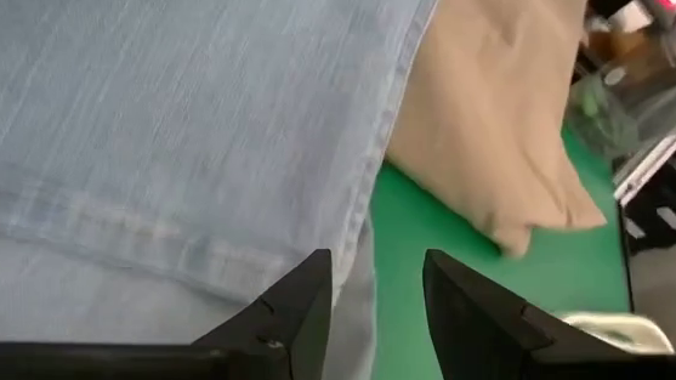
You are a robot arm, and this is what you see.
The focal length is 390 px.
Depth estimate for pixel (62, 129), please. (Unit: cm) 13.8 cm
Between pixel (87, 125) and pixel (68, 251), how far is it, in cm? 4.7 cm
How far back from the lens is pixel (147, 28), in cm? 16.1 cm
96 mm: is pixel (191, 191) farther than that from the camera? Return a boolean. true
